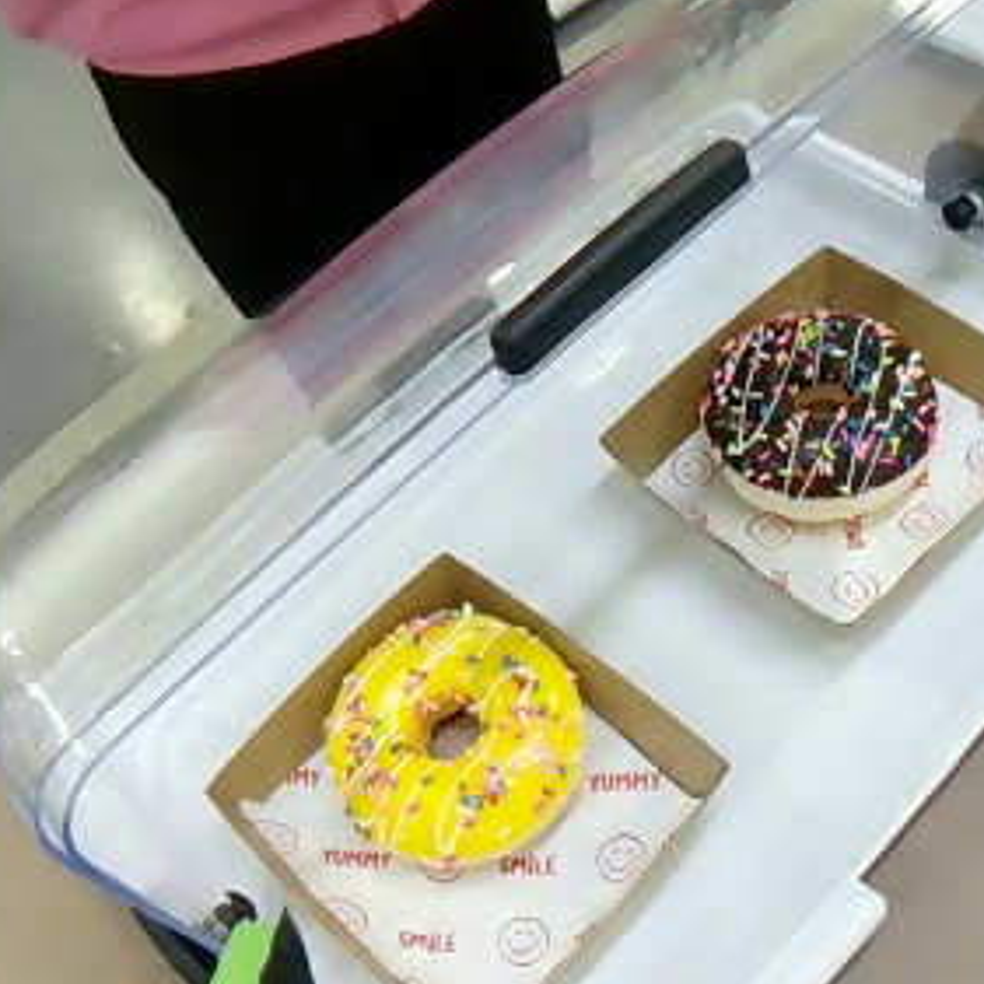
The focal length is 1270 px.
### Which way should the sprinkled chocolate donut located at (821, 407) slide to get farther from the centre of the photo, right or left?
Right.

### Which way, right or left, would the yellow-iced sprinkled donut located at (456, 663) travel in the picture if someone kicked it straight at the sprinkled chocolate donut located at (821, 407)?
Right.

